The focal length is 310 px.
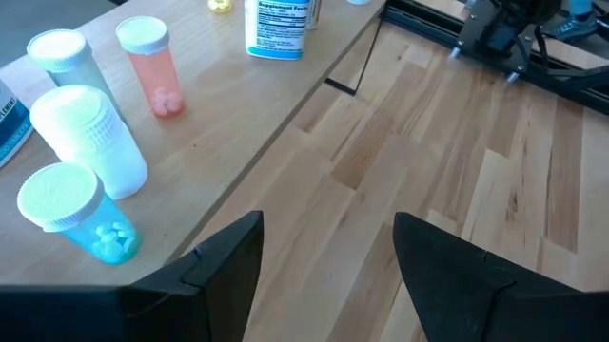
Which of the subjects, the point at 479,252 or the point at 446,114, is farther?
the point at 446,114

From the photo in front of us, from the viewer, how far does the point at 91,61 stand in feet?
0.545

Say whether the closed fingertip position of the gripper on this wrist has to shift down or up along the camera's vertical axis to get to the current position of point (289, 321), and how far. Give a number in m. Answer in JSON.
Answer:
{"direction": "down", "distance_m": 0.120}

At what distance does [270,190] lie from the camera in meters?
0.361

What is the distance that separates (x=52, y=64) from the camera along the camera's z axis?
0.496 ft

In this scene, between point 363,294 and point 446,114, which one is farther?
point 446,114

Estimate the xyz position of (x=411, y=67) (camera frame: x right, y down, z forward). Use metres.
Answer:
(0.178, -0.180, 0.520)

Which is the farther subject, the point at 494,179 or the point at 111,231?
the point at 494,179

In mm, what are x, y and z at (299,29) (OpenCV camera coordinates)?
(-6, -114, 242)

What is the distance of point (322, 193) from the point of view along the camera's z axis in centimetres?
36.8

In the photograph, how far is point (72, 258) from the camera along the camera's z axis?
0.159 m

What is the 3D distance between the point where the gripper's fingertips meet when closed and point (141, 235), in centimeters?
11.9

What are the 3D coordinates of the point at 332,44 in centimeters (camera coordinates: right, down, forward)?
(2.4, -11.9, 28.2)

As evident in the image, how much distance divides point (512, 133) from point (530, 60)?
0.170m

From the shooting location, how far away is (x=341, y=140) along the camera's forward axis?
416 millimetres

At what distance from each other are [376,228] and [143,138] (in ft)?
0.834

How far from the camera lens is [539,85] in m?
0.531

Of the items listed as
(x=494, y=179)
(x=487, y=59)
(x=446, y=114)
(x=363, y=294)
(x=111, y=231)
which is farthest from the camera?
(x=487, y=59)

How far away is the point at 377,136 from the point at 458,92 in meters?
0.184

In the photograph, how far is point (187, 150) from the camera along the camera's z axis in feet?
0.666

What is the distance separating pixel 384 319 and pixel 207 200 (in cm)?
21.8

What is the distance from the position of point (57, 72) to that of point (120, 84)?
0.072 metres

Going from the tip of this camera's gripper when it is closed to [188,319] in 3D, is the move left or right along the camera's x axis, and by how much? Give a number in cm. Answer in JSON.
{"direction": "left", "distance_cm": 2.9}

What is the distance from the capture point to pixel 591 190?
41.9 cm

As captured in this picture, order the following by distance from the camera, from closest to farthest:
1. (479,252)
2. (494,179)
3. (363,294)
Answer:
(479,252), (363,294), (494,179)

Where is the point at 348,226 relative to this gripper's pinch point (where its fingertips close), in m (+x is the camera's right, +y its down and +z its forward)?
(0.038, 0.041, 0.239)

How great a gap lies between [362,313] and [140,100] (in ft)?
0.883
